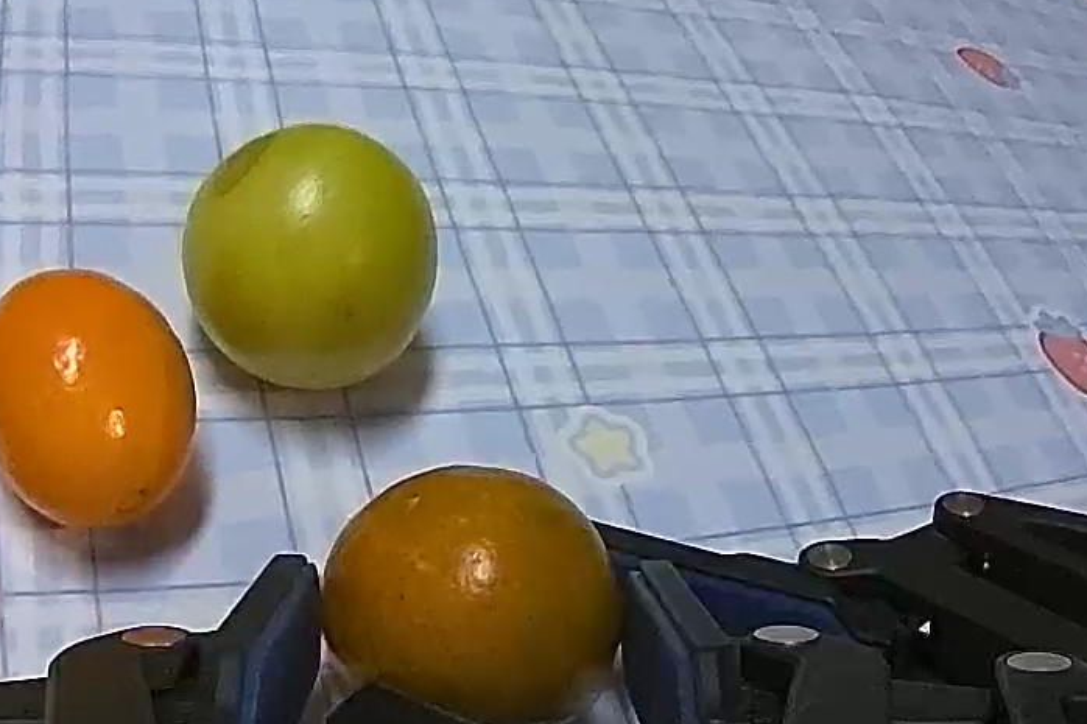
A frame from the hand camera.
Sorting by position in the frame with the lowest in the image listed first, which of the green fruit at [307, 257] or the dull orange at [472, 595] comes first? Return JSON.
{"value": "the dull orange"}
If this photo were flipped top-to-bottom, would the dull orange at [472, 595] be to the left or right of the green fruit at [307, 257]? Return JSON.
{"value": "right"}
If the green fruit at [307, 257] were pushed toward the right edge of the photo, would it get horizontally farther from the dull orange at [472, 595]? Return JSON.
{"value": "no"}
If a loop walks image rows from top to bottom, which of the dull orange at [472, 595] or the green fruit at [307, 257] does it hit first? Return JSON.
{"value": "the green fruit"}
